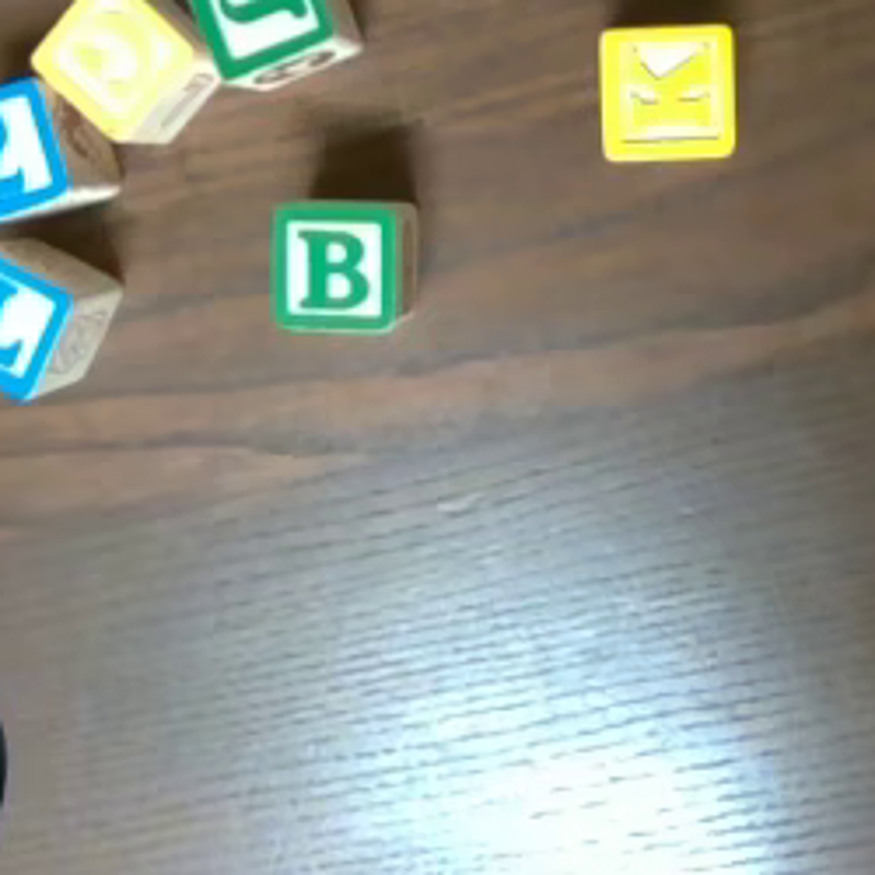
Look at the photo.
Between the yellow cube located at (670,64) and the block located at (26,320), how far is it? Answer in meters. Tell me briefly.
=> The block located at (26,320) and the yellow cube located at (670,64) are 0.169 m apart.
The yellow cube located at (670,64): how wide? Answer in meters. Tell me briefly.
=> The width across the yellow cube located at (670,64) works out to 0.030 m.
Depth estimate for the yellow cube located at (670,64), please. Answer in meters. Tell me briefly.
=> The camera sees the yellow cube located at (670,64) at a depth of 0.262 m.
